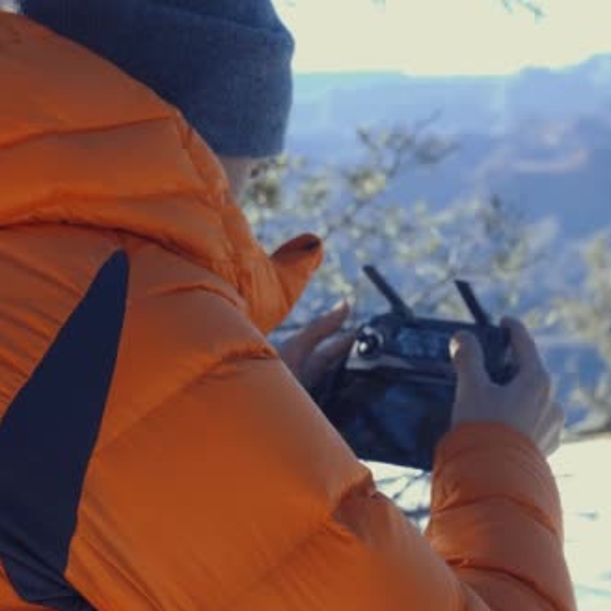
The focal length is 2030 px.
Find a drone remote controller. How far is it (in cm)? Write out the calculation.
Pixel: (405, 379)
Opposite edges: (347, 442), (477, 300)
Apparent size = sqrt((477 - 347)^2 + (442 - 300)^2) = 193 px
Physical size: about 17.0 cm
Depth = focal length * physical size / apparent size = 2030 * 17.0 / 193 = 178.8 cm
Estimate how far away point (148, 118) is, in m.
1.420
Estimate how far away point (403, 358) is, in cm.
179.6
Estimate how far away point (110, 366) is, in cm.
133.8
